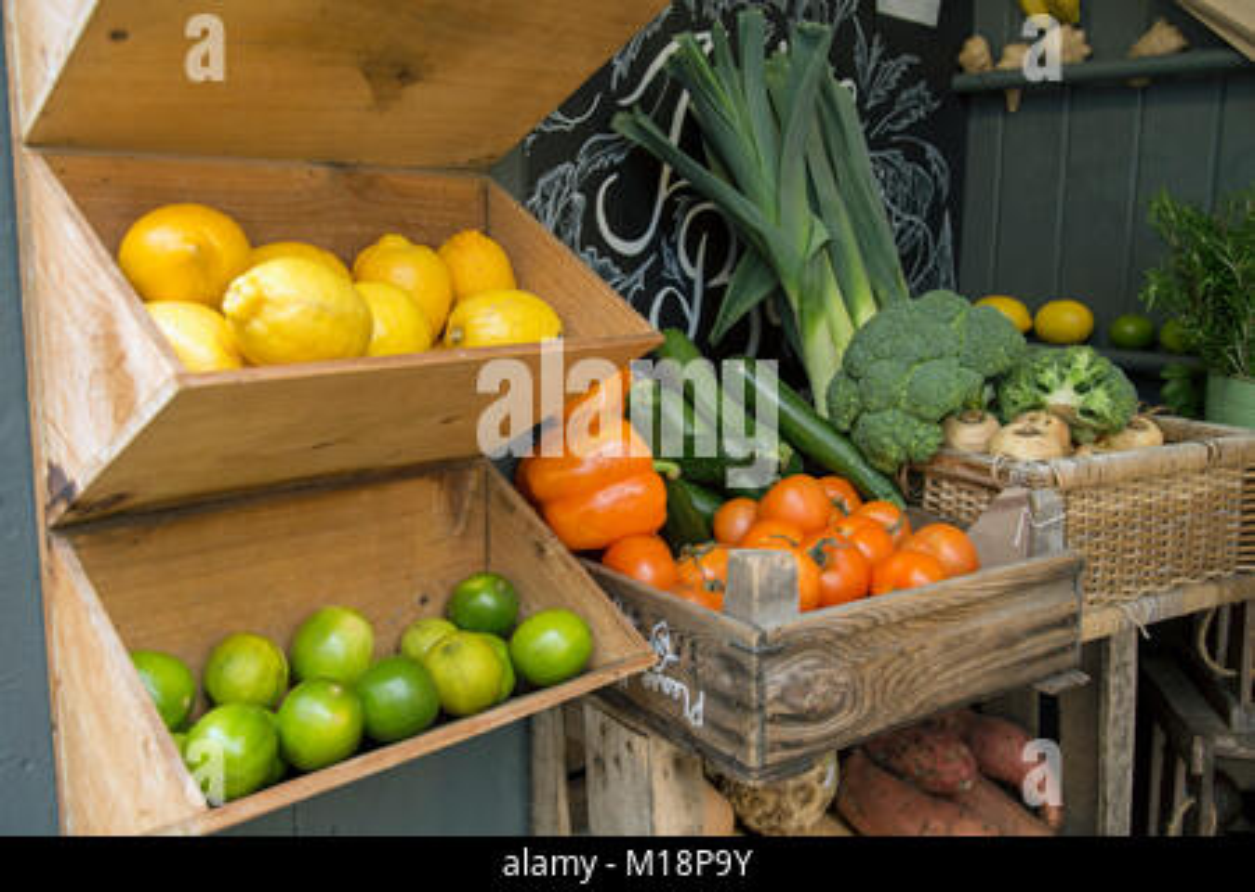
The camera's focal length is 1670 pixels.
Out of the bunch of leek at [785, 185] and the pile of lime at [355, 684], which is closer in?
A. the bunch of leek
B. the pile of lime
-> B
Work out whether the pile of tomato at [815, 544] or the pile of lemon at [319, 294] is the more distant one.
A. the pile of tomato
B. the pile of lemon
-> A
